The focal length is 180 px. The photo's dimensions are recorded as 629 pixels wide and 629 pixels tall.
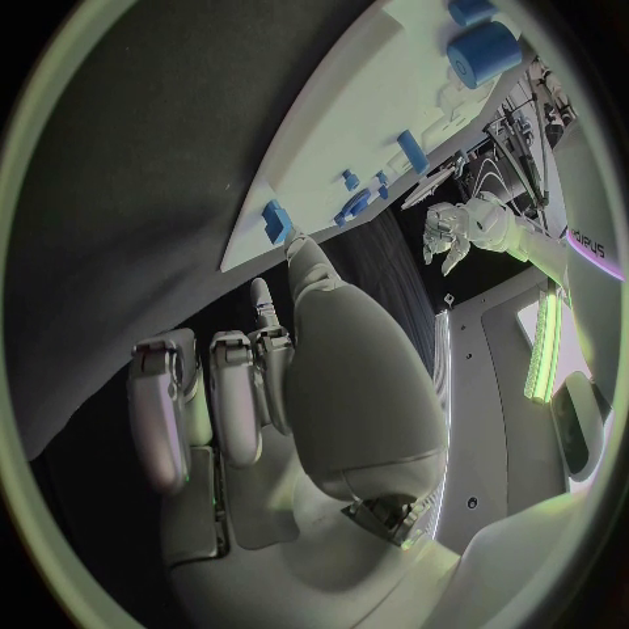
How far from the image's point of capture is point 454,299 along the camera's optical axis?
2.205 m

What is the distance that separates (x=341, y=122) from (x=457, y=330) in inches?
106.92

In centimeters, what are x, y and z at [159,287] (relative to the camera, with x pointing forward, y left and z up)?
(12.6, 13.7, 2.0)

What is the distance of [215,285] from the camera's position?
226 millimetres

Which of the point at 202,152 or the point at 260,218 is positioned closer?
the point at 202,152

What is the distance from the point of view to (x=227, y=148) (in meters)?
0.075

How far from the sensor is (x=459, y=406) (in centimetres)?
123.6

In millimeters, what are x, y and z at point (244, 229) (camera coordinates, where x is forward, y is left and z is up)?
(153, 61, 64)

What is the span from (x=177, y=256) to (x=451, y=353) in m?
2.519

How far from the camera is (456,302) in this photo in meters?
2.195

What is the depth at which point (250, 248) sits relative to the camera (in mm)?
199

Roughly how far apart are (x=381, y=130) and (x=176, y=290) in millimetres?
230

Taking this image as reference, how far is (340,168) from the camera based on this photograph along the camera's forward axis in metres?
0.143

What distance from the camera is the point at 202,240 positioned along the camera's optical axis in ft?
0.419

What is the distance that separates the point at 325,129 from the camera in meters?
0.085

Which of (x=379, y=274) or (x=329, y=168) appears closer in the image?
(x=329, y=168)

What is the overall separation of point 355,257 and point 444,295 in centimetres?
207.2

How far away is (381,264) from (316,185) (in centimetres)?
150.1

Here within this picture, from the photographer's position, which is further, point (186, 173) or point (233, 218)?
point (233, 218)

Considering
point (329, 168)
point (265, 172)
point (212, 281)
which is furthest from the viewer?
point (212, 281)

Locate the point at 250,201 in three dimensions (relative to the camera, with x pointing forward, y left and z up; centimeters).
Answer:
(12.3, 4.5, 7.1)

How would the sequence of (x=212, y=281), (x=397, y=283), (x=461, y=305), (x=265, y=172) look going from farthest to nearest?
(x=461, y=305) > (x=397, y=283) > (x=212, y=281) > (x=265, y=172)

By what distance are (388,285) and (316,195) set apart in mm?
1473
